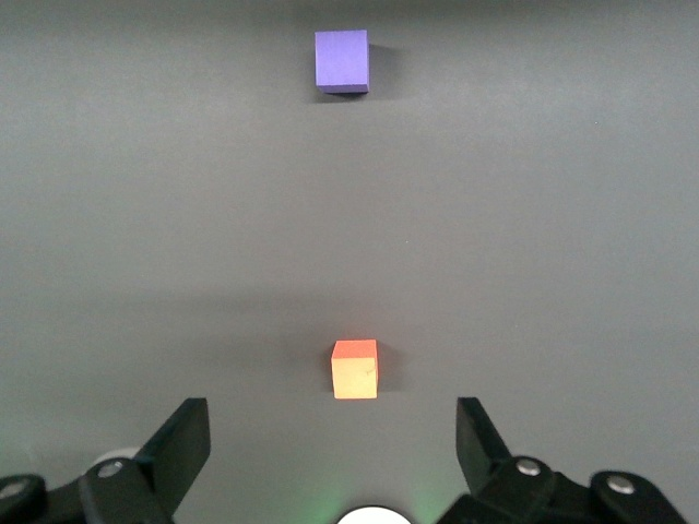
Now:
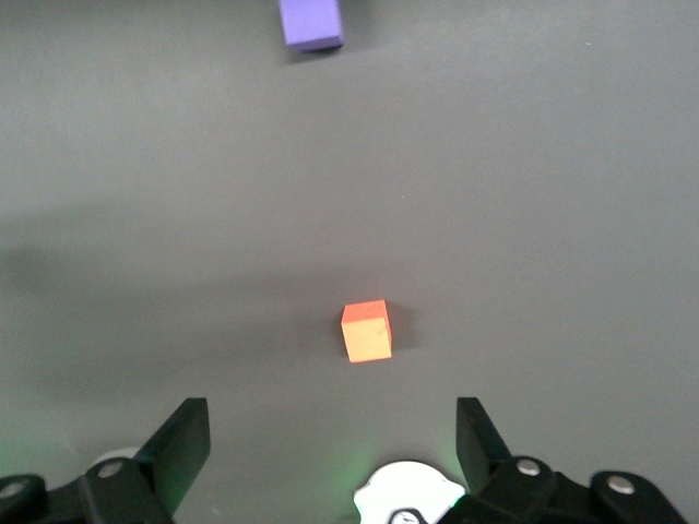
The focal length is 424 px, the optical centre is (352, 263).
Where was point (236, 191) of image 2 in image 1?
[245, 215]
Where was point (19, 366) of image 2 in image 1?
out of view
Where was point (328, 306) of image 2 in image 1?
[319, 339]
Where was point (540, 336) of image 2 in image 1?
[524, 394]
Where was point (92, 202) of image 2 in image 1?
[100, 207]
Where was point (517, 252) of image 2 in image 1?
[510, 309]
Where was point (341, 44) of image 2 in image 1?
[366, 91]
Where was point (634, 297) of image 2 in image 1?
[619, 366]
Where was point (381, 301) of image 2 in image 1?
[373, 341]
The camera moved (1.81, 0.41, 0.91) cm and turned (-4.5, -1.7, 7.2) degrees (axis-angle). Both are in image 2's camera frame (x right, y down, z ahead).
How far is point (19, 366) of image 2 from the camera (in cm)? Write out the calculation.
In image 1: out of view, so can't triangulate
Depth ≈ 72.3 cm
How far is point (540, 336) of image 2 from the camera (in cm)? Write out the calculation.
In image 1: (524, 394)
Lens distortion: small
Without the rotation = (524, 394) rotated by (4.5, 1.7, -7.2) degrees = (548, 337)
Parallax in x = 548 − 540 = 8 px, too small to triangulate
Depth ≈ 63.3 cm
